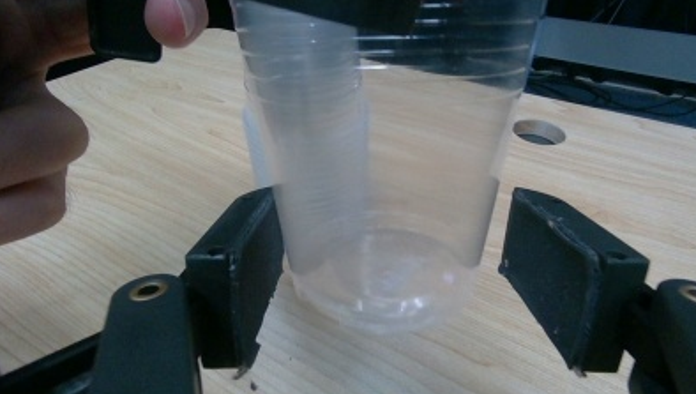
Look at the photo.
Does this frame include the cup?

Yep.

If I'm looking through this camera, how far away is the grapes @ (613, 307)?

Grapes not visible.

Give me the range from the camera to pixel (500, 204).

29.0 cm.

